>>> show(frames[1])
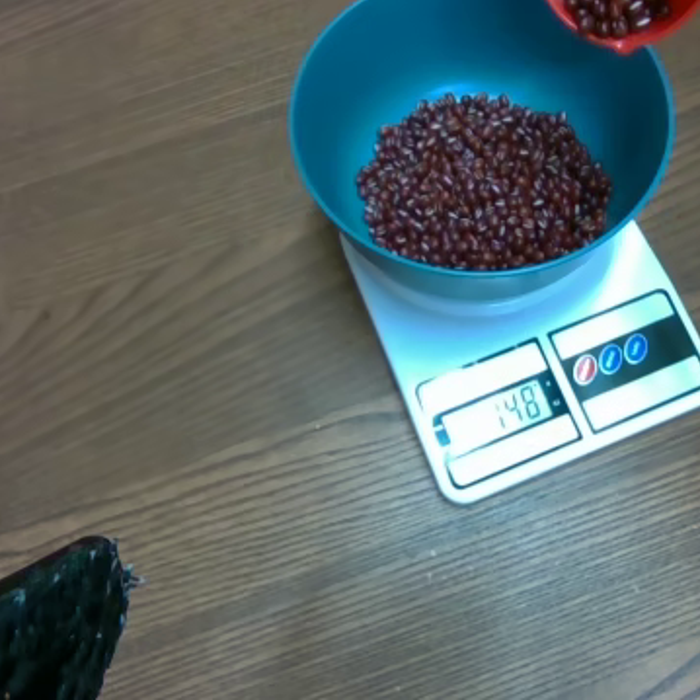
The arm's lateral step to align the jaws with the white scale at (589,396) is 0.078 m to the right.
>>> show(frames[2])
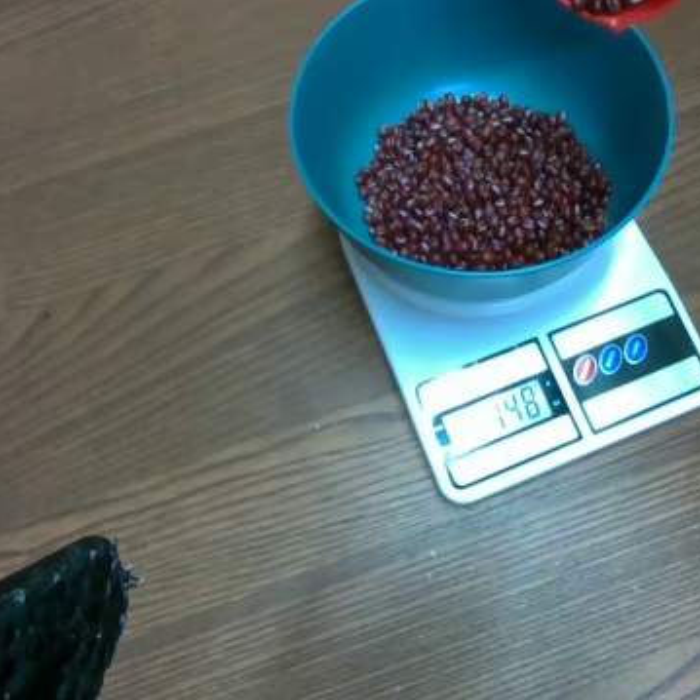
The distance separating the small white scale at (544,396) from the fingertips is 0.229 m.
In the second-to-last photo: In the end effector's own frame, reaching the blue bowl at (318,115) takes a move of 0.054 m to the left, 0.040 m up and 0.245 m forward.
